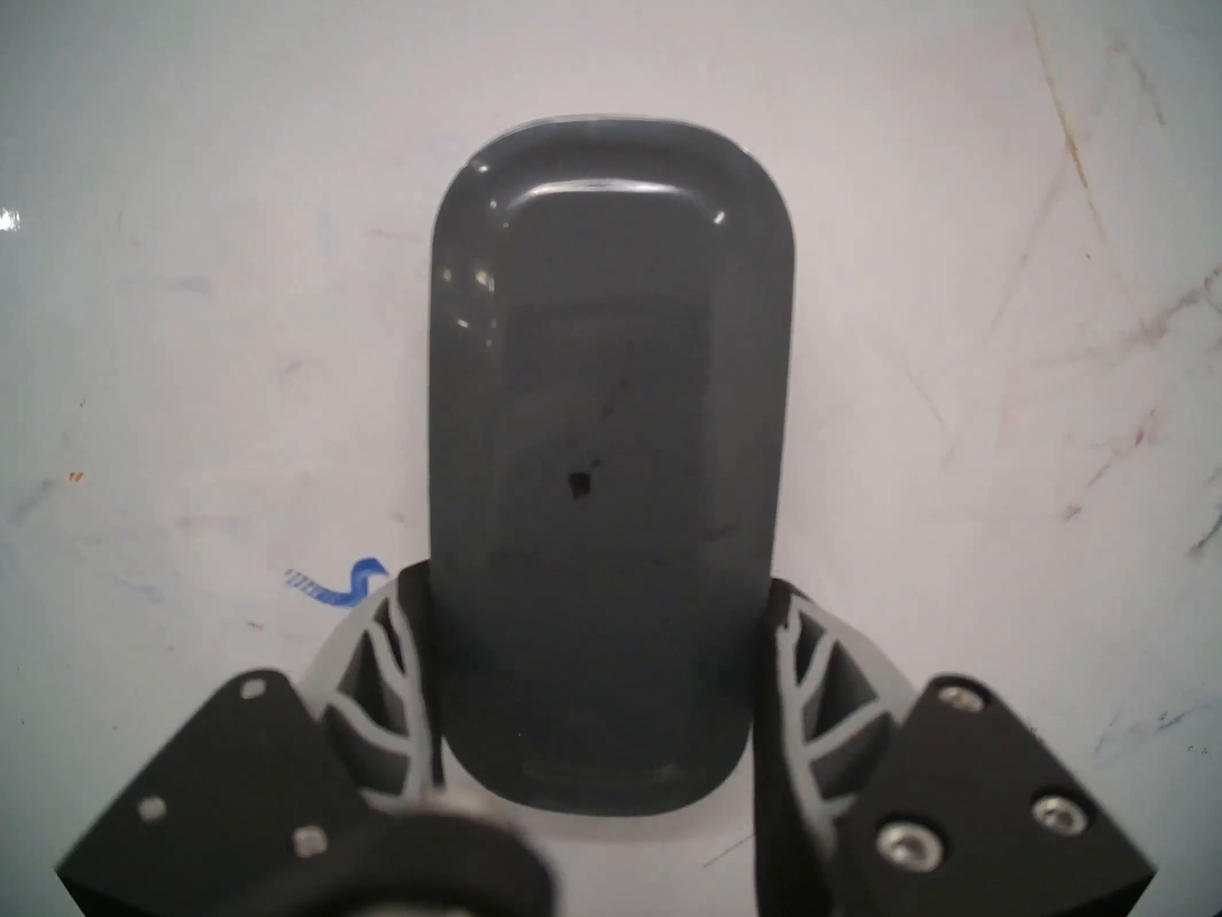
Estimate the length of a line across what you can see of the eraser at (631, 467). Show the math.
Physical size ~ 6.2 cm
Edge pixels: (428, 460), (780, 473)
Size in the image = sqrt((780 - 428)**2 + (473 - 460)**2) = 352 px
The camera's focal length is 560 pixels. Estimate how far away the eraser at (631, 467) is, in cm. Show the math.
Depth = focal length * physical size / size in the image = 560 * 6.2 / 352 = 9.9 cm
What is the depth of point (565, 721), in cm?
9.9
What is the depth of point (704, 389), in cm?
9.3
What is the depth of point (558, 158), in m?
0.086
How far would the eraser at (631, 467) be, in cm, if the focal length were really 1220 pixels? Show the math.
Depth = focal length * physical size / size in the image = 1220 * 6.2 / 352 = 21.5 cm
